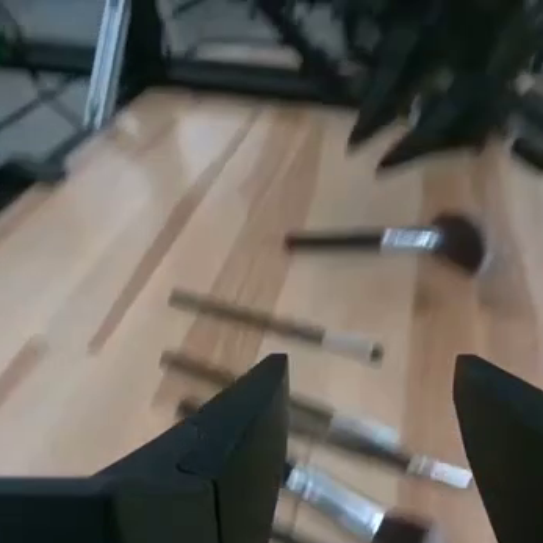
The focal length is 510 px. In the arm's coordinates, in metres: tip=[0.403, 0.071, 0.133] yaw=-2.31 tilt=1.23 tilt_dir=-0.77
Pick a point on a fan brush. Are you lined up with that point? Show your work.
Fan brush: pixel (401, 240)
Going straight down, the gripper lands: below the picture
Gap right in the picture ≈ 0.057 m
Gap up in the picture ≈ 0.244 m
Picture right, in the arm's axes = (cos(yaw), sin(yaw)) = (cos(-2.31), sin(-2.31)) = (-0.674, -0.739)
Picture up, in the arm's axes = (-sin(yaw), cos(yaw)) = (0.739, -0.674)
Move = gap right × picture right + gap up × picture up = 0.057 × (-0.674, -0.739) + 0.244 × (0.739, -0.674) = (0.142, -0.207) m
Goal = tip + move = (0.403, 0.071) + (0.142, -0.207) = (0.545, -0.136) m
Distance to move = √(0.142² + (-0.207)²) = 0.251 m
Lined up (within 0.02 m)? 0.251 ≥ 0.02, so no
